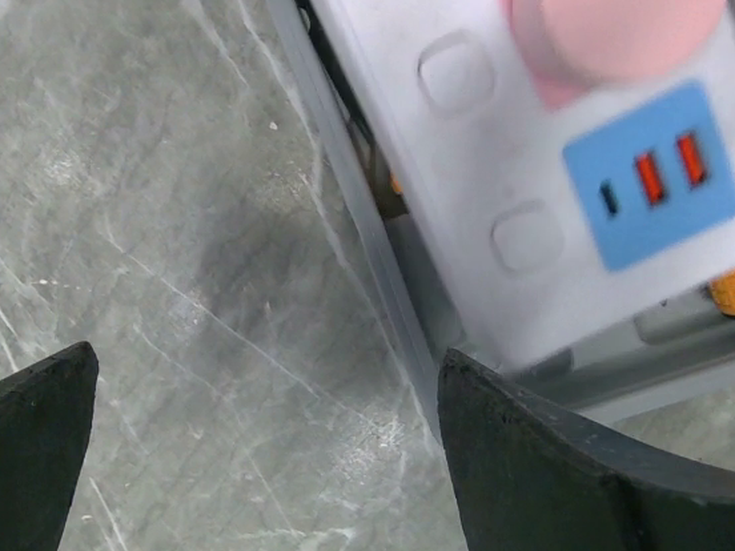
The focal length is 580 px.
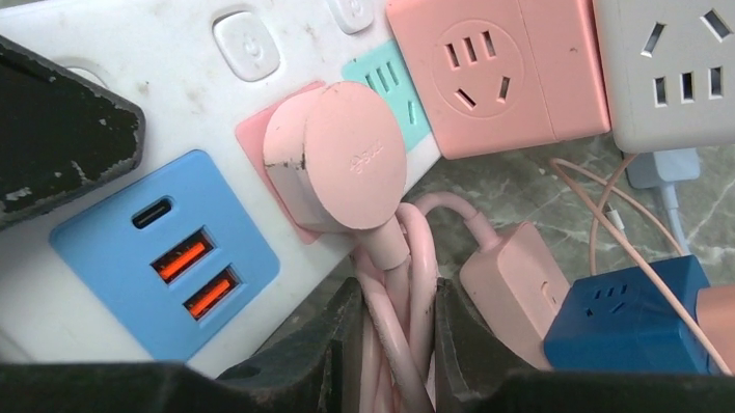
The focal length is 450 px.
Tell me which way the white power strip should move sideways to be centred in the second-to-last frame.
Left.
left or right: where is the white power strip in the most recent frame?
Left.
